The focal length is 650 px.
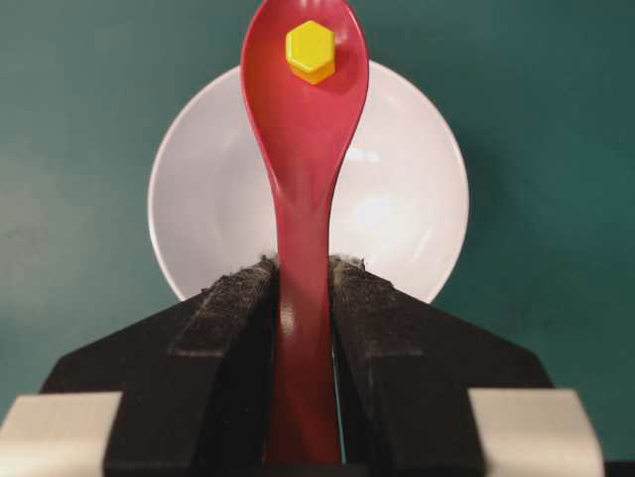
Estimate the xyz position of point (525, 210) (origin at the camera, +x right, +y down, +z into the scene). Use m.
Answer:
(0.122, -0.022, 0.372)

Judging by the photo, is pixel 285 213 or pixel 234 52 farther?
pixel 234 52

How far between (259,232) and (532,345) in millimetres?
164

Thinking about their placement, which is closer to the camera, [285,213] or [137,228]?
[285,213]

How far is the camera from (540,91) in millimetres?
387

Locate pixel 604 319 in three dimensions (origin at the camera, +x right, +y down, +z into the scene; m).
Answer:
(0.162, 0.040, 0.358)

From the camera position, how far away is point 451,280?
365 mm

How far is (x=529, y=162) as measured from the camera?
37.8cm

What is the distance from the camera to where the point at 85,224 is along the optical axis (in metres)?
0.38

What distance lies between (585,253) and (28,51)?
360mm

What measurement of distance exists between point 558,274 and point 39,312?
0.971 ft

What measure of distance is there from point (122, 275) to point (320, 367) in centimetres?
24.6

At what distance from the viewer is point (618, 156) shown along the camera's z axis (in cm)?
37.8

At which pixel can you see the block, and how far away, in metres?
[312,52], 0.164 metres

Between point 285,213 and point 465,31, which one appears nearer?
point 285,213

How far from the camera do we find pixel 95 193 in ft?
1.26

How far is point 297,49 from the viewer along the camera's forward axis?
0.539 ft

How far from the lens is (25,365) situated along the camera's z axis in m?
0.36
